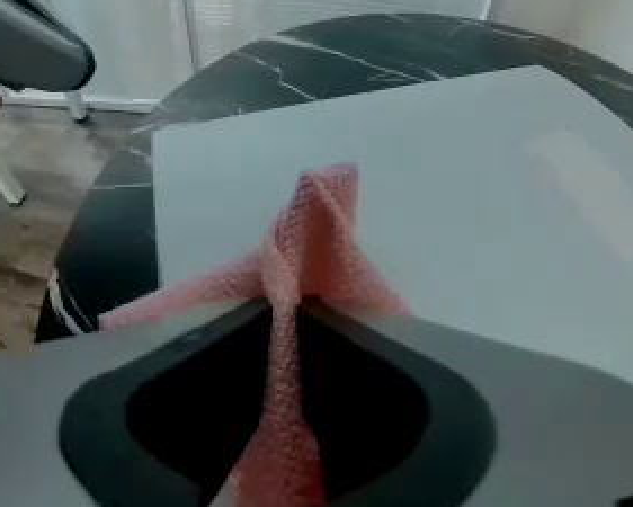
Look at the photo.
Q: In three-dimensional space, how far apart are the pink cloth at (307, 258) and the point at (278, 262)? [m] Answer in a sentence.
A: The segment joining the pink cloth at (307, 258) and the point at (278, 262) has a length of 0.011m.
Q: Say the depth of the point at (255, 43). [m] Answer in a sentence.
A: The point at (255, 43) sits 0.342m from the camera.
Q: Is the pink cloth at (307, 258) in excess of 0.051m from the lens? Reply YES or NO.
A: YES
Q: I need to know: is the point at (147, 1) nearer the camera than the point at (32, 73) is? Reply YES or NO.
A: NO
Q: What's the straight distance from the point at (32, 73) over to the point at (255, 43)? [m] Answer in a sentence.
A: The vector from the point at (32, 73) to the point at (255, 43) has a length of 0.301m.
